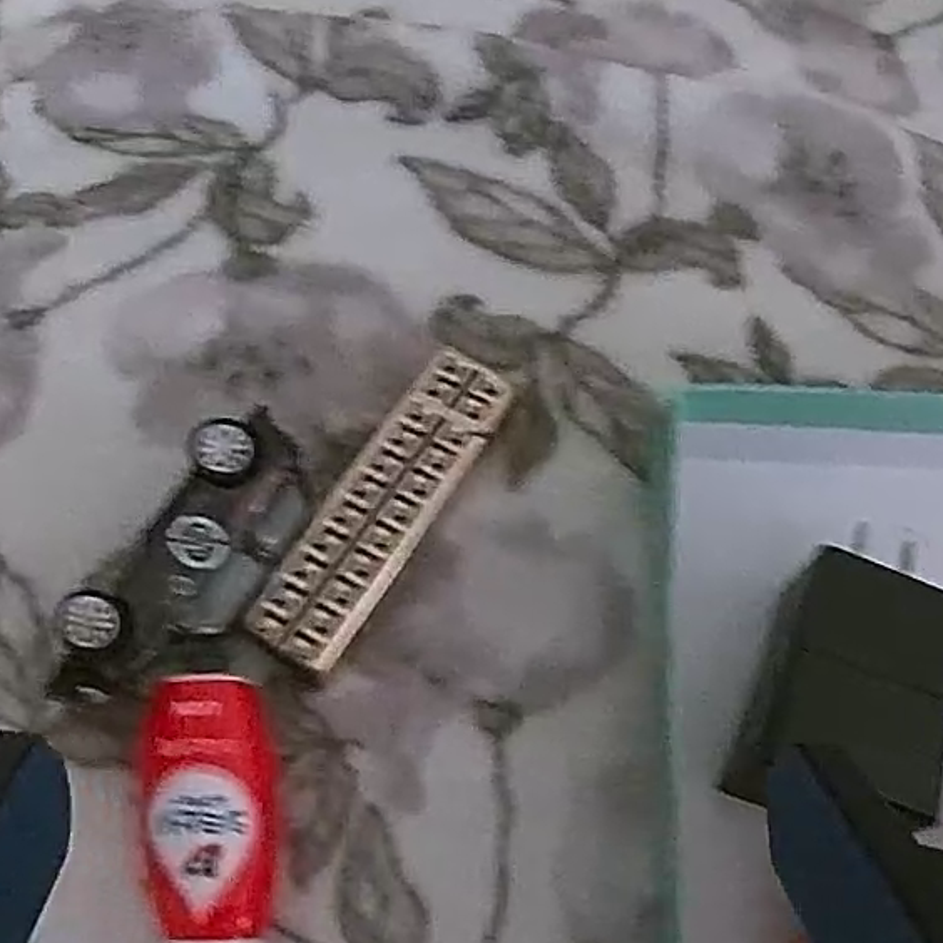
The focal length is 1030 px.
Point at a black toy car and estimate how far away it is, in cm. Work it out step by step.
Position in the image: (208, 550)
Edges: (79, 701), (287, 435)
Size in the image = √((287 - 79)² + (701 - 435)²) = 338 px
Real size ≈ 6.8 cm
Depth = focal length · real size / size in the image = 1030 · 6.8 / 338 = 20.7 cm
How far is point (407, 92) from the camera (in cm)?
28.0
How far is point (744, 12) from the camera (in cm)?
30.8
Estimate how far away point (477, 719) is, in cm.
21.3
